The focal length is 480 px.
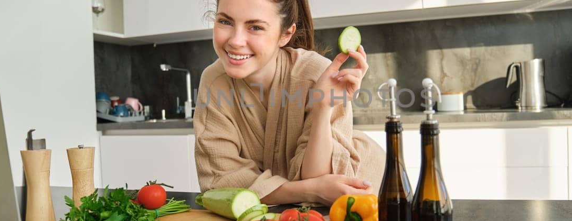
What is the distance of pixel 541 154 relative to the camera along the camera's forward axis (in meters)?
2.38

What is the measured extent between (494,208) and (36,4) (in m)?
2.49

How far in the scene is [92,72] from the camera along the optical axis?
3053 millimetres

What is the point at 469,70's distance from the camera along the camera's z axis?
10.1ft

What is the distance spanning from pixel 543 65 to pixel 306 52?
1882mm

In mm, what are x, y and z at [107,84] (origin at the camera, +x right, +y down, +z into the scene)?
(-1339, -197, 3683)

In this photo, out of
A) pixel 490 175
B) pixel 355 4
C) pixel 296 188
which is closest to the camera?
pixel 296 188

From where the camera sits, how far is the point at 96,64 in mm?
3561

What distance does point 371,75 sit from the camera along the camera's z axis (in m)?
3.29

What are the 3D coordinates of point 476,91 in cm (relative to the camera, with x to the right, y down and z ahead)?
(125, -12, 306)

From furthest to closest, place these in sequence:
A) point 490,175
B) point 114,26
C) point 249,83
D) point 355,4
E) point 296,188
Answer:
point 114,26, point 355,4, point 490,175, point 249,83, point 296,188

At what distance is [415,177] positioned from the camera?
2629mm

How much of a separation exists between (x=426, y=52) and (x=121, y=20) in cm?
230

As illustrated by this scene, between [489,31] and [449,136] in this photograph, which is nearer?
[449,136]

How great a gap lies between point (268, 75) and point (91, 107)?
1925mm

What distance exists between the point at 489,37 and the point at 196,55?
6.95 feet

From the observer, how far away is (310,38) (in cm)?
170

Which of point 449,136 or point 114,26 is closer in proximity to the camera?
point 449,136

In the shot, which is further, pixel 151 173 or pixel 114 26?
pixel 114 26

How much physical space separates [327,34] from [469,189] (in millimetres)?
1485

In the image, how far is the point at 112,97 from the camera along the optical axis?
11.8 ft

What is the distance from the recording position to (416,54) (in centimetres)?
318

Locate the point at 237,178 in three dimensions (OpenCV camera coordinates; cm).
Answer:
(-13, 19, 133)
